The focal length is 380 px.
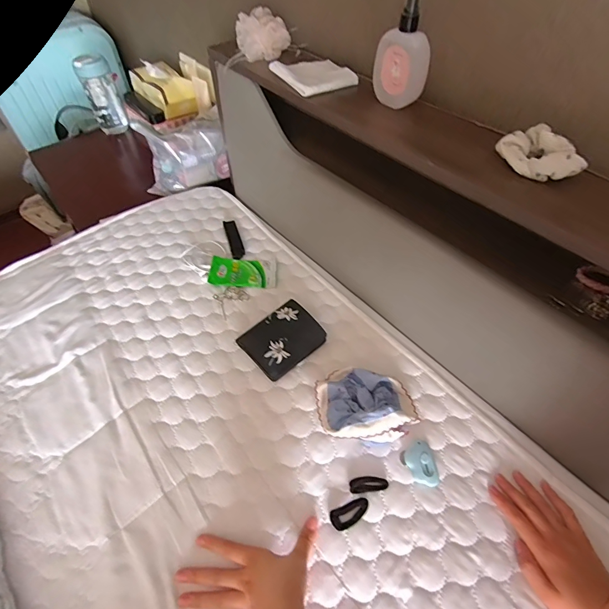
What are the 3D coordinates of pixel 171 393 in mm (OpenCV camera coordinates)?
(-193, 129, 548)

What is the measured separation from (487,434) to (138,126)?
858mm

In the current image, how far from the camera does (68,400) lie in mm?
537

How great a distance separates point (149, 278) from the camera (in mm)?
686

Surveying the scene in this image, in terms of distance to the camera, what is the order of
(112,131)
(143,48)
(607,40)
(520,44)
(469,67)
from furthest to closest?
(143,48), (112,131), (469,67), (520,44), (607,40)

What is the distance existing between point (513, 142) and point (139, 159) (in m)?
1.074

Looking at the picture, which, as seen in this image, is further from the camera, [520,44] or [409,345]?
[409,345]

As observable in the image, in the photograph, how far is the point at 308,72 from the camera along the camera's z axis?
0.582 meters

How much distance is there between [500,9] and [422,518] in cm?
59.7

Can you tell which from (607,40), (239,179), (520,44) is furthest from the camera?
(239,179)

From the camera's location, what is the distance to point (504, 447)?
500 mm

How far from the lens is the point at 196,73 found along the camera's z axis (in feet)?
3.340

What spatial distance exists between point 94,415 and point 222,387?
0.576 ft

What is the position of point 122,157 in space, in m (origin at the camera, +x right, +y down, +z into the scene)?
(-0.544, -0.438, 1.128)

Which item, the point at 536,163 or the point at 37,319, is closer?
the point at 536,163

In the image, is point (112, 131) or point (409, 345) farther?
point (112, 131)

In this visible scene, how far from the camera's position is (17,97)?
1.241m

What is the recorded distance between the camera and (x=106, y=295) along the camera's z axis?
66.1 centimetres

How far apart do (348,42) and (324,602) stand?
76.5 cm

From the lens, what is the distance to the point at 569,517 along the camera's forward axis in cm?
44.6

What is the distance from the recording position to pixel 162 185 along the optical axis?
878 mm

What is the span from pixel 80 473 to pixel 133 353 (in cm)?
17.7

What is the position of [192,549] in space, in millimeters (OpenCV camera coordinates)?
(-128, 278, 430)
